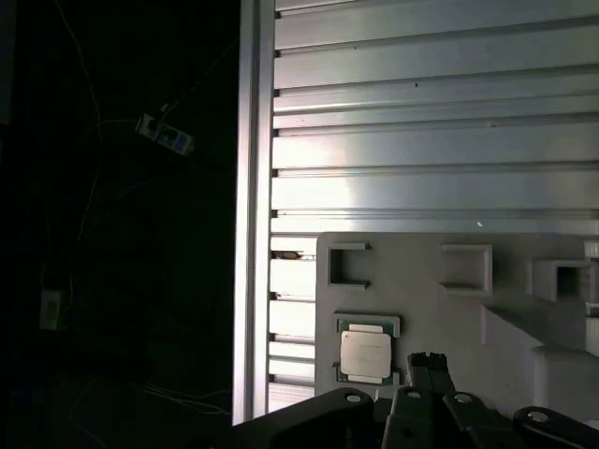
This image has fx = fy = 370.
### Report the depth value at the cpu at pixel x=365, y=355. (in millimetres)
314 mm

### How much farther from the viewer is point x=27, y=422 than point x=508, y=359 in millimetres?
1173 mm

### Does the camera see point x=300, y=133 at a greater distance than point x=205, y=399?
no

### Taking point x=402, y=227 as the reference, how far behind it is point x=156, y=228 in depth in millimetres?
954 mm

